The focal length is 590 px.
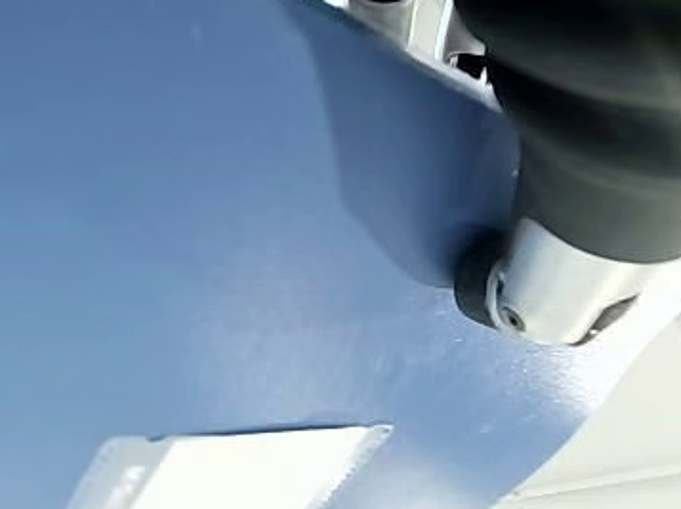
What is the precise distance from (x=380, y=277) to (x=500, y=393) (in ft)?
0.211

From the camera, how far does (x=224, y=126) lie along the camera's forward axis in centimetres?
8.2

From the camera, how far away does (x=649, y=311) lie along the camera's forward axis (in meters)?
0.156

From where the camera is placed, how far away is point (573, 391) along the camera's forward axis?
0.171 m

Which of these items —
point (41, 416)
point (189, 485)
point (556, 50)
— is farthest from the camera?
point (189, 485)

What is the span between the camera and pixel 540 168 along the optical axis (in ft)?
0.247

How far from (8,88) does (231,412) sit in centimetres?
8.0

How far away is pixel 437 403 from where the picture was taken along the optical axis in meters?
0.150

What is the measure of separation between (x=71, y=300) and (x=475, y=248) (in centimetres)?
7.4

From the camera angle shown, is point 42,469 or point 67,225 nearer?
point 67,225

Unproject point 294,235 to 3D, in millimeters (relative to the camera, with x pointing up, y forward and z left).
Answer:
(3, 100, 8)

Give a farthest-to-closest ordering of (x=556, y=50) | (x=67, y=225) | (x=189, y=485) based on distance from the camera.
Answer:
1. (x=189, y=485)
2. (x=67, y=225)
3. (x=556, y=50)

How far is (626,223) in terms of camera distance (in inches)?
2.91

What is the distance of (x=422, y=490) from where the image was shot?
17.6 cm

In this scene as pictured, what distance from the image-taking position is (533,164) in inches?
3.01

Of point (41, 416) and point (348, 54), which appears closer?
point (348, 54)

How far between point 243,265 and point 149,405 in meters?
0.040

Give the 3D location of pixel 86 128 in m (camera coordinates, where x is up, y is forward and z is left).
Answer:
(0.016, 0.074, 0.032)

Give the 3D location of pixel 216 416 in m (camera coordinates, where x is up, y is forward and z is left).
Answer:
(-0.034, 0.126, 0.027)

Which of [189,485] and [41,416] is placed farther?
[189,485]

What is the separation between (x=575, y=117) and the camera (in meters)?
0.063
